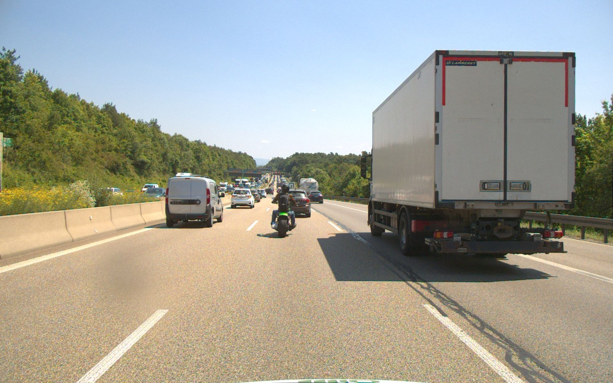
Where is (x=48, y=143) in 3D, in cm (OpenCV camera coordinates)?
(-3715, -600, 7276)

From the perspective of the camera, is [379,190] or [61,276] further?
[379,190]

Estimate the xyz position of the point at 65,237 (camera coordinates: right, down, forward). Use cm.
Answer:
(-651, 123, 1365)

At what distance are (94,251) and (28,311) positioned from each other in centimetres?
620

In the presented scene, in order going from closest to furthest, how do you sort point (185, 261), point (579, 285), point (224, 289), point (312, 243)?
point (224, 289)
point (579, 285)
point (185, 261)
point (312, 243)

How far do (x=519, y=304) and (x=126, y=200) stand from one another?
17.6 meters

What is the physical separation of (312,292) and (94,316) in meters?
2.96

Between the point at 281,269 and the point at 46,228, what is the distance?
674 centimetres

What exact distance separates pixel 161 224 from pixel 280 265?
12382 millimetres

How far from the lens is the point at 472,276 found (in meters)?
9.12

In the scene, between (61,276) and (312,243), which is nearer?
(61,276)

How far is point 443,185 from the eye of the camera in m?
9.05

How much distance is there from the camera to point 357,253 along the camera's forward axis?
40.6 feet

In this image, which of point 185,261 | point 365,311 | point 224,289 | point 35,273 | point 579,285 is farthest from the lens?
point 185,261

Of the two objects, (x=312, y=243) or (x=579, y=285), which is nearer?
(x=579, y=285)

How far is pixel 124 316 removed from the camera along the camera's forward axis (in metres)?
6.10

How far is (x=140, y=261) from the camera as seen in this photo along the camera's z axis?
1059cm

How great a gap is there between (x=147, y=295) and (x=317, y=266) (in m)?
3.67

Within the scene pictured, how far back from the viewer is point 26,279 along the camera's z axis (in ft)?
27.7

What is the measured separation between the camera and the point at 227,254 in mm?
11879

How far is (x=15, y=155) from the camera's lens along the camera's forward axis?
66831 mm

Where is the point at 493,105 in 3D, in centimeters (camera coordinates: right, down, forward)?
(315, -137, 895)

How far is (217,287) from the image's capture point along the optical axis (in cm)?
791
